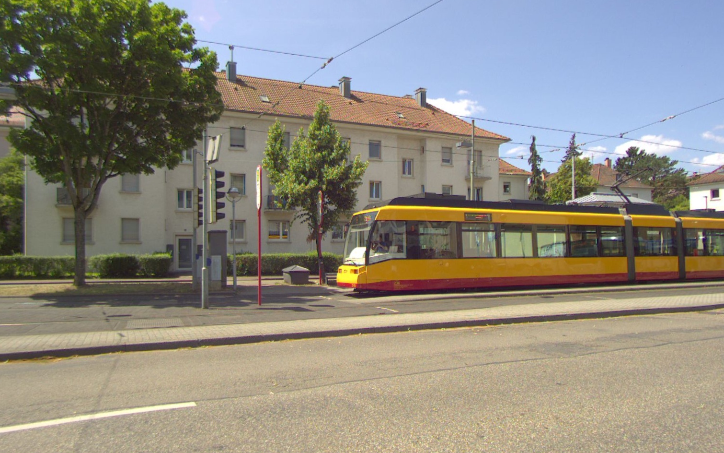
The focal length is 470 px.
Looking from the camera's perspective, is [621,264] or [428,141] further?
[428,141]

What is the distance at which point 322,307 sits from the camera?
1165 centimetres

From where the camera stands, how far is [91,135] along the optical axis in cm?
1567

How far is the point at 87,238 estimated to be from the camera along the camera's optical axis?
25913 mm

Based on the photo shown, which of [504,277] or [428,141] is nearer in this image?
[504,277]

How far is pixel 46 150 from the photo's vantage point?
16.1 metres

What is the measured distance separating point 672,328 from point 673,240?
16598mm

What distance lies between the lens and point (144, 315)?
1021cm

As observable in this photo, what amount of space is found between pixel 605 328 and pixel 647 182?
8389cm

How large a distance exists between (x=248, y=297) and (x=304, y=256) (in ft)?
43.3

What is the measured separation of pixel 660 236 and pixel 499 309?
16149mm

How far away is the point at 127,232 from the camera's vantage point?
27078 mm

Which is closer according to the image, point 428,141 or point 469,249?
point 469,249

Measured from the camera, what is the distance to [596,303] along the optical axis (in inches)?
446

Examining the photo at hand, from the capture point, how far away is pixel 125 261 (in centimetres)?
2309

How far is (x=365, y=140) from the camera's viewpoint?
34.8 metres

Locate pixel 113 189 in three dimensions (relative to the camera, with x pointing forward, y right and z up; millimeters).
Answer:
(26731, -14551, 2085)

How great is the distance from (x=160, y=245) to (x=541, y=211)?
69.5ft

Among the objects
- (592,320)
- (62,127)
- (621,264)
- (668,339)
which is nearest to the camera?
(668,339)

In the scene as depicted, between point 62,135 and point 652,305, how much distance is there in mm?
17954

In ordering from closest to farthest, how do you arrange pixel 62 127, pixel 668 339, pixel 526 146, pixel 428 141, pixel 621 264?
pixel 668 339
pixel 62 127
pixel 621 264
pixel 428 141
pixel 526 146

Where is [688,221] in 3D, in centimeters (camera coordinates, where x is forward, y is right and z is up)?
(2328, 1519, 18)

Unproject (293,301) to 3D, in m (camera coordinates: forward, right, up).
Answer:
(12.83, -1.91, -1.99)
